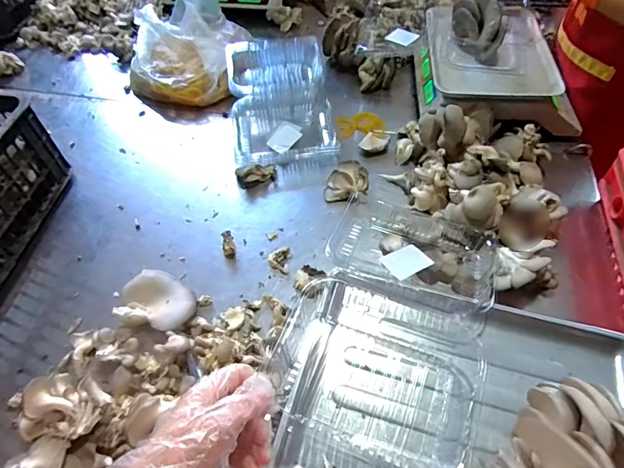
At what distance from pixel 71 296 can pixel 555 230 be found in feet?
2.463

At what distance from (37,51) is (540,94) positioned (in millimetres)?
1087

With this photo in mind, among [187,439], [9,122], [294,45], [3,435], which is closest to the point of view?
[187,439]

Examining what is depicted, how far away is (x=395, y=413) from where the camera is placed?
0.413m

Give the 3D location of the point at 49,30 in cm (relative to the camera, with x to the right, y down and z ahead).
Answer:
(-62.6, -48.7, 98.6)

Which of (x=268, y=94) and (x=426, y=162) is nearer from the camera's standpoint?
(x=426, y=162)

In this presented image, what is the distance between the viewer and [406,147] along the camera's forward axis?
2.388ft

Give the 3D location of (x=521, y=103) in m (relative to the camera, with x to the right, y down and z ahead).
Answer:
(0.372, -0.231, 0.732)

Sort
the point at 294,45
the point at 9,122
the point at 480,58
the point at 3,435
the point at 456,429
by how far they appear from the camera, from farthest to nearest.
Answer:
the point at 294,45, the point at 480,58, the point at 9,122, the point at 3,435, the point at 456,429

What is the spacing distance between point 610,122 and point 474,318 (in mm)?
599

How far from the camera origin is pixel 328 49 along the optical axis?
2.935ft

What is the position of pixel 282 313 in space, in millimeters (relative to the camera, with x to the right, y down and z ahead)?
(-42, 113, 587)

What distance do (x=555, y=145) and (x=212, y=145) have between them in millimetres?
654

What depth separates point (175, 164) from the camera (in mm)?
774

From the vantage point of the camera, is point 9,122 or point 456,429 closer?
point 456,429

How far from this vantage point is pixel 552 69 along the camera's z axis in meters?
0.734

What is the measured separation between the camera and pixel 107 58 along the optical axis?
959 millimetres

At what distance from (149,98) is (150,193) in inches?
9.70

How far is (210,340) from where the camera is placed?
538mm

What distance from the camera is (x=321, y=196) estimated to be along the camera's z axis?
2.353 ft

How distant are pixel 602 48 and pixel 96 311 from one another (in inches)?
37.98

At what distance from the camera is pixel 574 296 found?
0.679 meters

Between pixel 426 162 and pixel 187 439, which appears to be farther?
pixel 426 162
